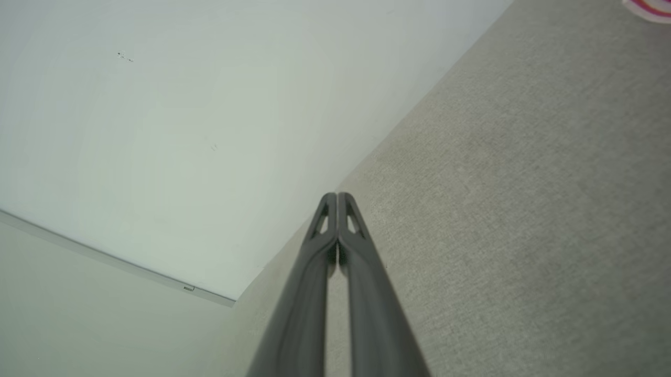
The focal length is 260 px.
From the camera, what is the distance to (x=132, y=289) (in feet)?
3.015

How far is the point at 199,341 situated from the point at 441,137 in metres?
1.102

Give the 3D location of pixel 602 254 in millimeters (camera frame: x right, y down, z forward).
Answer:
(137, 35, 124)

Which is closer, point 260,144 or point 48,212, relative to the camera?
point 260,144

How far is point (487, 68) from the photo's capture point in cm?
27.8

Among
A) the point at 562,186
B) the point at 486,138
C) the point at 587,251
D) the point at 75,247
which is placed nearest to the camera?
the point at 587,251

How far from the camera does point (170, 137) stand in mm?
632

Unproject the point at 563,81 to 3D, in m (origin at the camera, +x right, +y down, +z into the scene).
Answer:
(0.175, -0.080, 0.189)

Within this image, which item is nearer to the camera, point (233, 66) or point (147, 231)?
point (233, 66)

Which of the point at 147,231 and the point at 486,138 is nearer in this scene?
the point at 486,138

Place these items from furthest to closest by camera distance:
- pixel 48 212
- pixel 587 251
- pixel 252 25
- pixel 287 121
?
pixel 48 212 → pixel 287 121 → pixel 252 25 → pixel 587 251

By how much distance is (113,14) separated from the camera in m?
0.487

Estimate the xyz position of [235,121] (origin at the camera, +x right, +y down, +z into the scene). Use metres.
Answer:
(-0.236, -0.155, 0.612)

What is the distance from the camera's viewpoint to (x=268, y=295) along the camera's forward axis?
1.526 feet

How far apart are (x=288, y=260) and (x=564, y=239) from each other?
0.411 metres

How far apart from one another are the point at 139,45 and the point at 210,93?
0.162 m

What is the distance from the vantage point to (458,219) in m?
0.205

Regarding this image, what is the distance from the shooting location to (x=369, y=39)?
51.9 cm

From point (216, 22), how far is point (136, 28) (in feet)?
0.545

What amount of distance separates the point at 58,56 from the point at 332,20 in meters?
0.601

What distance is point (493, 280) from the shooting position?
0.530ft

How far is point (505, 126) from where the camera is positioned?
214mm
